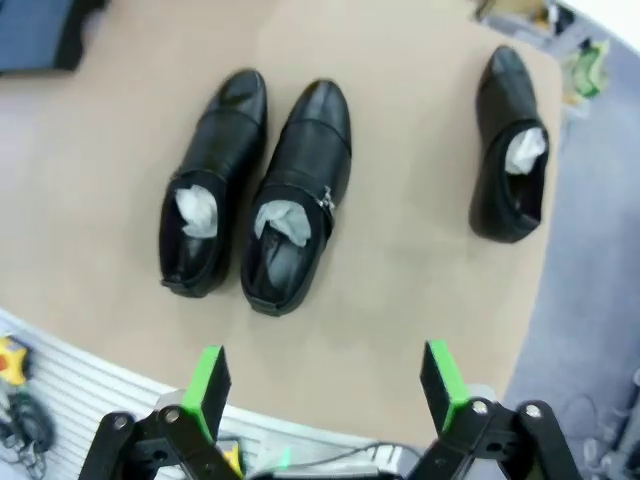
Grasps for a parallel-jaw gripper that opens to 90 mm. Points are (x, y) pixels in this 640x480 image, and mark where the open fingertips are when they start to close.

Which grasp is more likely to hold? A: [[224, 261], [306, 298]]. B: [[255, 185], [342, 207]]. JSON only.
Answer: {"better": "B", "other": "off_balance"}

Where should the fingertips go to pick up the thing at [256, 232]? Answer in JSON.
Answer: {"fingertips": [[256, 186], [341, 214]]}

